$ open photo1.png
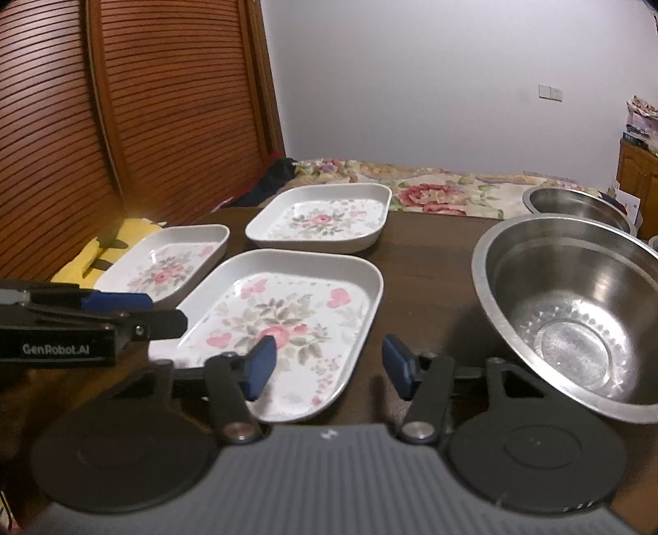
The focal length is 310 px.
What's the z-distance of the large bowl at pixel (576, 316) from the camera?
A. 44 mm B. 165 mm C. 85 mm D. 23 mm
B. 165 mm
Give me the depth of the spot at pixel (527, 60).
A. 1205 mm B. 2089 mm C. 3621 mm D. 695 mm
A. 1205 mm
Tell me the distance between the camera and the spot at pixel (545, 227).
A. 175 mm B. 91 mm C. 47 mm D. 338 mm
A. 175 mm
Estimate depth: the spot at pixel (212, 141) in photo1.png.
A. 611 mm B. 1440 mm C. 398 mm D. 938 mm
D. 938 mm
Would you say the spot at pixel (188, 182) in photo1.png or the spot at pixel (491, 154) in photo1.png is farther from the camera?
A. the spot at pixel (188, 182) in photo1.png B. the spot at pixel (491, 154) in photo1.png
B. the spot at pixel (491, 154) in photo1.png
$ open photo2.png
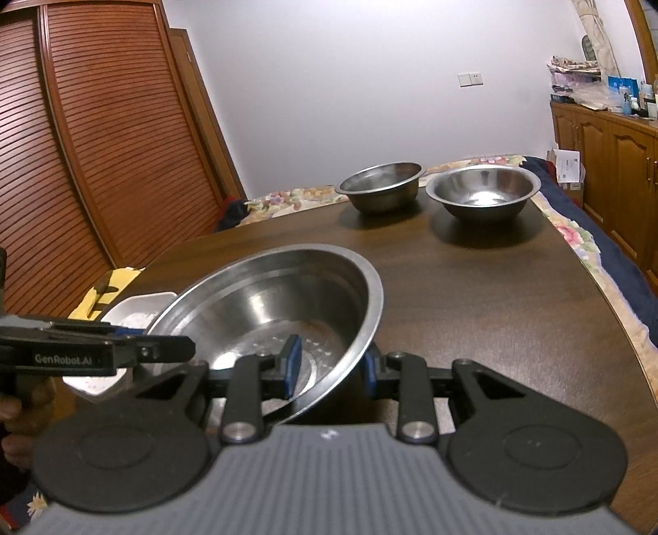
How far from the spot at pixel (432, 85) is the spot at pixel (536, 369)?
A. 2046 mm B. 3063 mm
A. 2046 mm
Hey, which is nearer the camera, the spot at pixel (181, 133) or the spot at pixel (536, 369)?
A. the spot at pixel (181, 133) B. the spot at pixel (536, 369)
B. the spot at pixel (536, 369)
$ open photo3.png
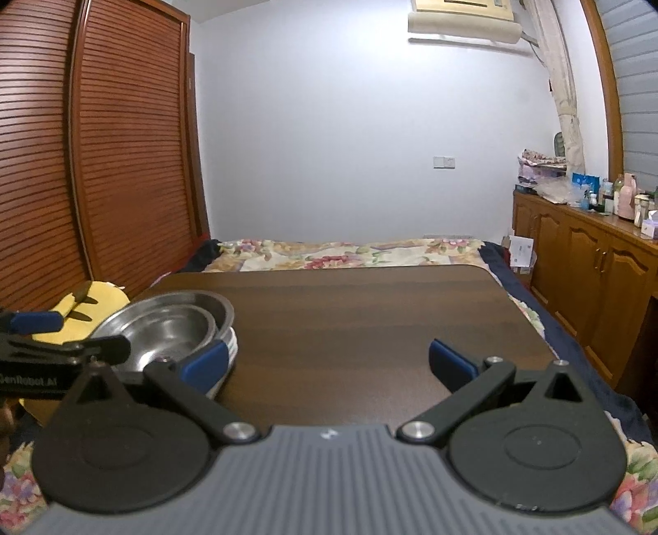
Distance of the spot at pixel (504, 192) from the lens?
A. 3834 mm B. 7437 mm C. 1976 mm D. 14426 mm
C. 1976 mm
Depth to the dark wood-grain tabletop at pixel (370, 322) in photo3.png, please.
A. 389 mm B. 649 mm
A. 389 mm
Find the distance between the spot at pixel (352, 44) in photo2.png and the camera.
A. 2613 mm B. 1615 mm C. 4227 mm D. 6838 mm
B. 1615 mm
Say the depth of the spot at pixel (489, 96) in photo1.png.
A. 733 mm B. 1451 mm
B. 1451 mm
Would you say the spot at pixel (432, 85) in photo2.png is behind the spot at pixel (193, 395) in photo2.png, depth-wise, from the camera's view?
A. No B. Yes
B. Yes
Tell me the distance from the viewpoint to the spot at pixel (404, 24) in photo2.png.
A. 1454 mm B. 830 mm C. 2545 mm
A. 1454 mm
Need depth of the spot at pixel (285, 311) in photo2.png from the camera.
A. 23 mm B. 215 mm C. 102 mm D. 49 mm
B. 215 mm
